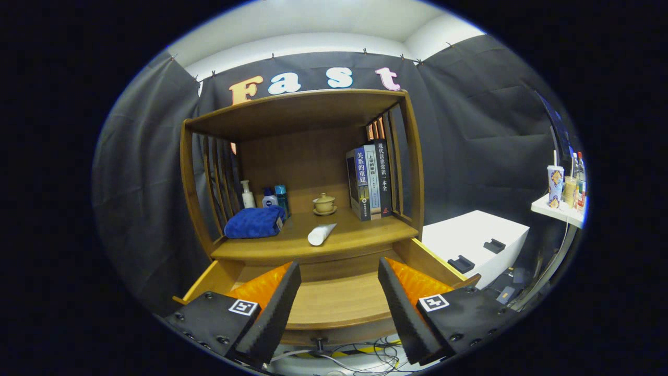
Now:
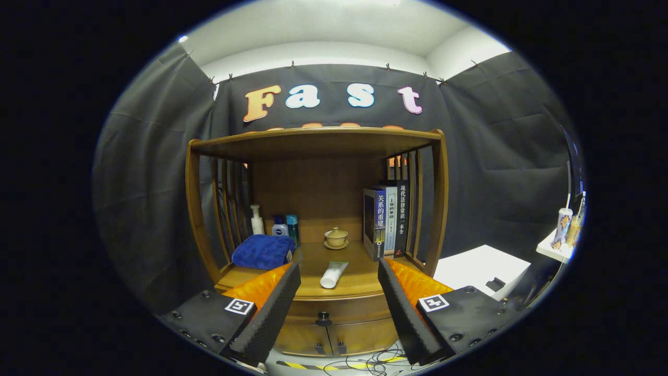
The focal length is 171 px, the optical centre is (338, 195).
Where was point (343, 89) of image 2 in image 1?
[322, 73]
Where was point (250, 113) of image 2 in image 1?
[235, 103]
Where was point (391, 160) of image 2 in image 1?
[370, 126]
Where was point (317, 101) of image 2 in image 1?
[298, 86]
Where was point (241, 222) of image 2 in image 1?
[232, 198]
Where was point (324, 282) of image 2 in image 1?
[312, 237]
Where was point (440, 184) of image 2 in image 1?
[410, 134]
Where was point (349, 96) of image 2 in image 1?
[329, 79]
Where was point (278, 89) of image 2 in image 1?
[261, 79]
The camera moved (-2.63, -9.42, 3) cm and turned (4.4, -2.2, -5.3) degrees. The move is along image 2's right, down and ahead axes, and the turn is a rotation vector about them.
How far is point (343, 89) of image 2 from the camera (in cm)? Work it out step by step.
Match in image 1: (322, 73)
Lens distortion: too large to triangulate
Depth by eye ≈ 100.4 cm
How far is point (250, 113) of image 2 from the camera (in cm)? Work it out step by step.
Match in image 1: (235, 103)
Lens distortion: too large to triangulate
Depth by eye ≈ 95.9 cm
